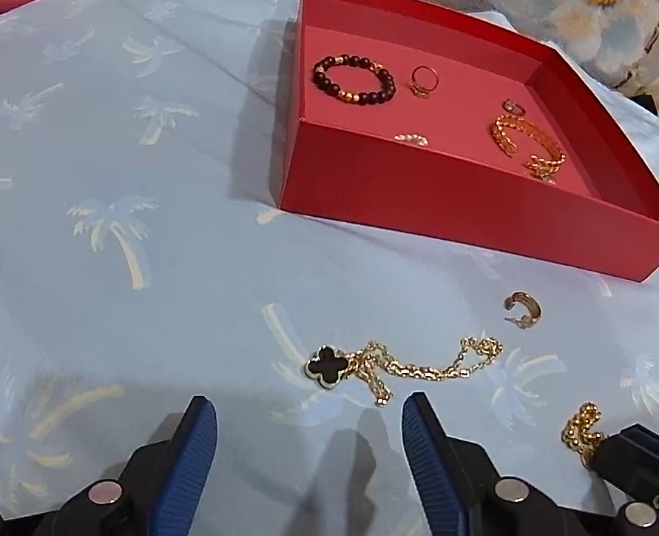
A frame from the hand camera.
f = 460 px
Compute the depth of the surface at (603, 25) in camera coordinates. Maybe 42.0 centimeters.
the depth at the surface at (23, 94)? Maybe 22.4 centimeters.
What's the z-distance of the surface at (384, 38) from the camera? About 36.1 centimeters.
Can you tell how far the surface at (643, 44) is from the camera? The surface at (643, 44) sits about 42.2 centimeters away.
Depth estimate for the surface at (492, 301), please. That's 19.7 centimeters.
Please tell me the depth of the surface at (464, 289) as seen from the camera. It's 19.7 centimeters away.
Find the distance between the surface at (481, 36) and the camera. I'd say 35.7 centimeters.
